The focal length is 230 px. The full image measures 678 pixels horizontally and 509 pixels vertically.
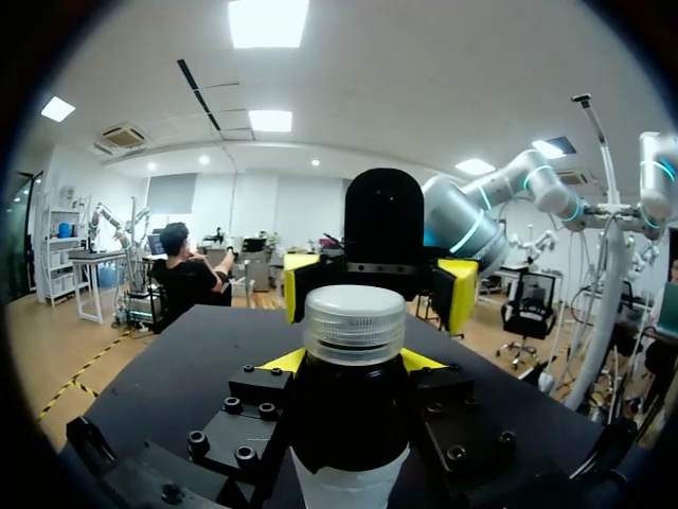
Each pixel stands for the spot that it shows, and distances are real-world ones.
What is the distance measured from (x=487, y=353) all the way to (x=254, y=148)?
4607mm

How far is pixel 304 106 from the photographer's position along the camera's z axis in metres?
2.287

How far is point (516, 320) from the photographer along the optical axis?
1.748m

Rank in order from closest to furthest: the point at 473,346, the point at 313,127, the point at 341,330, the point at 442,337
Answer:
the point at 341,330, the point at 442,337, the point at 473,346, the point at 313,127

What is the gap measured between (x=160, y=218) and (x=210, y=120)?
2937mm

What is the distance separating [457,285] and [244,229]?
513.0 cm

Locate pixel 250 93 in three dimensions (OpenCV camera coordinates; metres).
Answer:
(-1.065, -1.868, 1.806)

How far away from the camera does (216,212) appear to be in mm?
4466

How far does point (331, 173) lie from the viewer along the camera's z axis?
15.479ft

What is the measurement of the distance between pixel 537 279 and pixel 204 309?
264.4 centimetres

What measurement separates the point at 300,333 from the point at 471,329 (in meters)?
2.962

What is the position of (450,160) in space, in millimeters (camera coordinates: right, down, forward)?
(1956, -1902, 3587)

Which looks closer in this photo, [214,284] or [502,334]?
[214,284]

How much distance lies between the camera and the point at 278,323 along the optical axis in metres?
0.582

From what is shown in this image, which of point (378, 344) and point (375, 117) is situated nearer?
point (378, 344)

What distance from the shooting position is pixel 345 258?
0.564ft

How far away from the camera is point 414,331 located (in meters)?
0.568

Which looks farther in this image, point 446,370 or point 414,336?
point 414,336

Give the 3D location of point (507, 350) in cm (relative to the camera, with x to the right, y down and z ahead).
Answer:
(182.3, 99.8, 191.1)

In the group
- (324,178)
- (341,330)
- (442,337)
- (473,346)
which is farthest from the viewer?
(324,178)

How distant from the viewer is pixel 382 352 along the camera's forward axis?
0.085 metres

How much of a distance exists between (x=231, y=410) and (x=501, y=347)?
2.850m

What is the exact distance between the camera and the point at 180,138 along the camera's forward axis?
265.9cm
